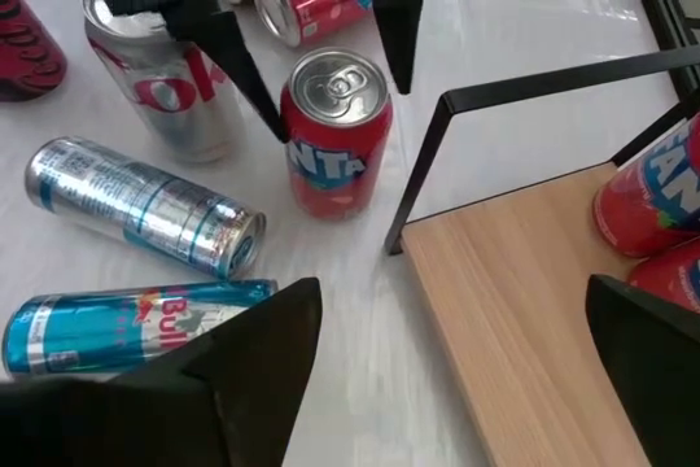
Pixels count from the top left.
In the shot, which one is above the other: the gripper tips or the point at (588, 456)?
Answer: The gripper tips
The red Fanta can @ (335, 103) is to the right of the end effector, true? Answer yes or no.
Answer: No
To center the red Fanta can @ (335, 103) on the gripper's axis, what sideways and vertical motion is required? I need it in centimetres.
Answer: 5 cm left and 4 cm up
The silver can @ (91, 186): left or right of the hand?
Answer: Left
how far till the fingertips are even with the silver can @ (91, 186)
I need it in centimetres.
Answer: 15 cm
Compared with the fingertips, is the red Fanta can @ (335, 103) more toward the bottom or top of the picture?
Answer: Top
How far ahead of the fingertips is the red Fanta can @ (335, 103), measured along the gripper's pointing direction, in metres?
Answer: 0.14 m
